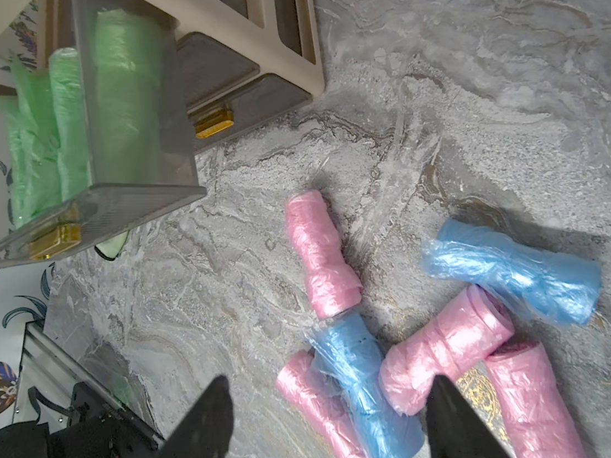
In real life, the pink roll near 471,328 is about 10 cm long.
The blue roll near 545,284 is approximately 4 cm in width.
